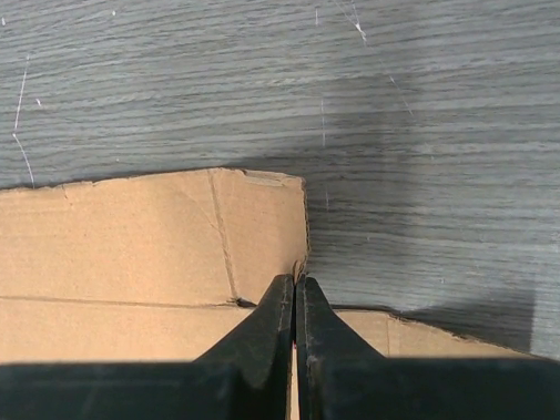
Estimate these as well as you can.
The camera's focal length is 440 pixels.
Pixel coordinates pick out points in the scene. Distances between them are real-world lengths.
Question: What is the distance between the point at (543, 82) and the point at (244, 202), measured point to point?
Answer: approximately 10.7 centimeters

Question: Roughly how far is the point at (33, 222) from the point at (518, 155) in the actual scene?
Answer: approximately 21.0 centimeters

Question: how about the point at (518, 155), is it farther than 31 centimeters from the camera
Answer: no

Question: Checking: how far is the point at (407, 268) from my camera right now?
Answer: approximately 15.5 centimeters

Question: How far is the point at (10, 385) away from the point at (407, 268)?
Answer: approximately 13.8 centimeters

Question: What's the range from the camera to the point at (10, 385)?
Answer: approximately 3.4 centimeters

